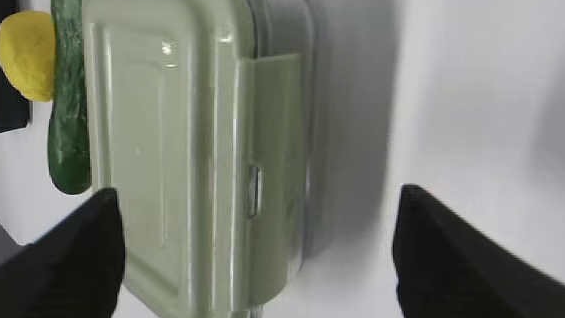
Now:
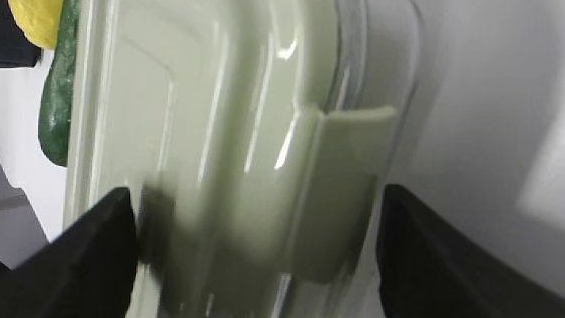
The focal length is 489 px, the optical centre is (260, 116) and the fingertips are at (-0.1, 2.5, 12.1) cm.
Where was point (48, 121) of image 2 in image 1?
[57, 155]
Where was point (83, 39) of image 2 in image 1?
[89, 67]
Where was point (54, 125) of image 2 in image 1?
[63, 157]
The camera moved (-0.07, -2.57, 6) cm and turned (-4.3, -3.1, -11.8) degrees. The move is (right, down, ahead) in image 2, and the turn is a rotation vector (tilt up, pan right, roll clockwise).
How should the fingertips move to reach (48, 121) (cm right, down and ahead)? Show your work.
Match in image 1: (57, 155)
Lens distortion: small
With the camera's turn undone = (57, 155) rotated by (4.3, 3.1, 11.8) degrees = (87, 79)
Shift in y = 79 - 121 = -42 px
Pixels from centre = 79 - 116 = -37 px
Depth = (focal length * move down - pixels from centre * move ahead) / shift = (489 * (-2.57) - (-37) * 6) / (-42) = (-1256.73 - (-222)) / (-42) = -1034.73 / (-42) = 24.6 cm
Right of the camera: about -10.5 cm
Down from the camera: about 0.2 cm
From the fingertips = (right, down, depth) - fingertips = (-10.5, 0.2, 24.6) - (-0.1, 2.5, 12.1) = (-10.4, -2.3, 12.5) cm
Would closing now pinch that exact spot? no
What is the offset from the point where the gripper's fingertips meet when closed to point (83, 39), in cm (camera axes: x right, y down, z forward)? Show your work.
Match in image 1: (89, 67)
Lens distortion: small
With the camera's turn undone = (89, 67) rotated by (4.3, 3.1, 11.8) degrees = (133, 0)
Shift in x = 133 - 83 = 50 px
Pixels from centre = 133 - 260 = -127 px
Depth = (focal length * move right - pixels from centre * move ahead) / shift = (489 * (-0.07) - (-127) * 6) / 50 = (-34.23 - (-762)) / 50 = 727.77 / 50 = 14.6 cm
Right of the camera = (x - centre x) * depth / focal length = (83 - 260) * 14.6 / 489 = -5.3 cm
Down from the camera = (y - centre y) * depth / focal length = (39 - 116) * 14.6 / 489 = -2.3 cm
From the fingertips = (right, down, depth) - fingertips = (-5.3, -2.3, 14.6) - (-0.1, 2.5, 12.1) = (-5.2, -4.8, 2.5) cm
Would closing now pinch that exact spot? no
